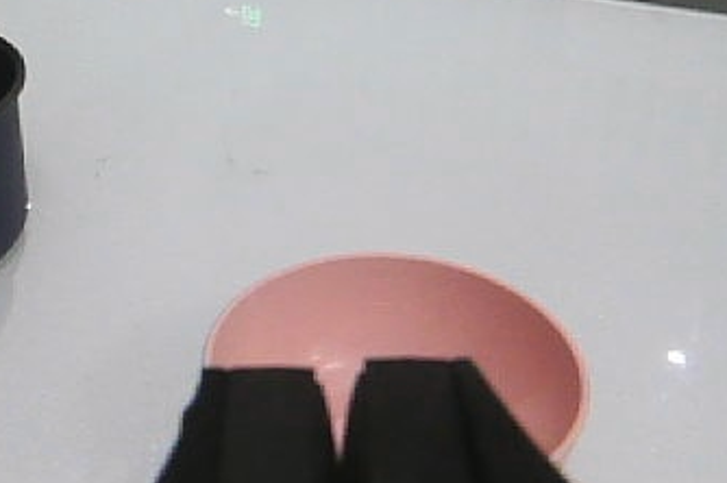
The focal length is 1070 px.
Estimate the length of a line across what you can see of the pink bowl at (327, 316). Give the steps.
True span: about 13.2 cm
Edges: (210, 335), (581, 365)
Span in pixels = sqrt((581 - 210)^2 + (365 - 335)^2) = 372 px
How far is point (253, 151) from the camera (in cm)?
63.5
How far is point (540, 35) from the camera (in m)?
0.82
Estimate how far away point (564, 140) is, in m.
0.66
